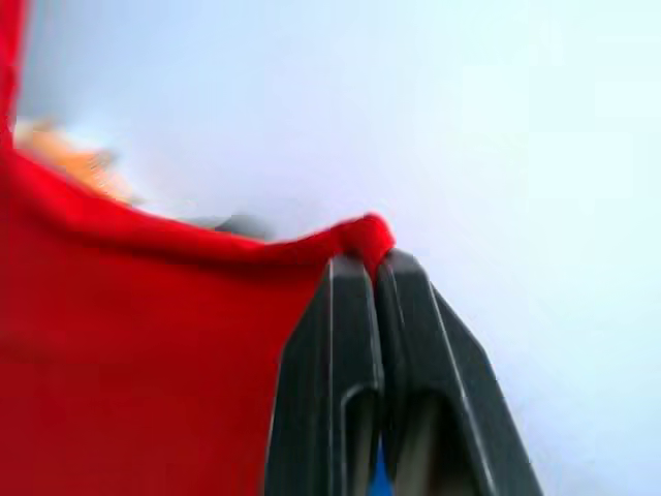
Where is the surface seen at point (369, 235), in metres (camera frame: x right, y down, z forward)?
(0.009, -0.002, 0.095)

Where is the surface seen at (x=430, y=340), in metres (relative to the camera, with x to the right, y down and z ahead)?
(0.015, 0.015, 0.064)

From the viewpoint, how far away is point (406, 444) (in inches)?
2.50

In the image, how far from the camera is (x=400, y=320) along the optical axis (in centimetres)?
6.6

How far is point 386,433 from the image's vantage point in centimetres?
6.5

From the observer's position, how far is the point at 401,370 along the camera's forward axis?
6.0 centimetres

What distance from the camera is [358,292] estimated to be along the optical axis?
7.3 cm

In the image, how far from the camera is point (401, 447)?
6.4 centimetres

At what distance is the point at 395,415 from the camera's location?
0.062 metres

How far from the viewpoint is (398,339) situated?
0.064 meters

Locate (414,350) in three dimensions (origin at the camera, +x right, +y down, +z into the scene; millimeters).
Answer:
(12, 16, 62)

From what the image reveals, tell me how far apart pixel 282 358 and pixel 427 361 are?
0.079 ft

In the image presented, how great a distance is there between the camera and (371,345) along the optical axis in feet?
0.208

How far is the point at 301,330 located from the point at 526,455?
3.9 cm
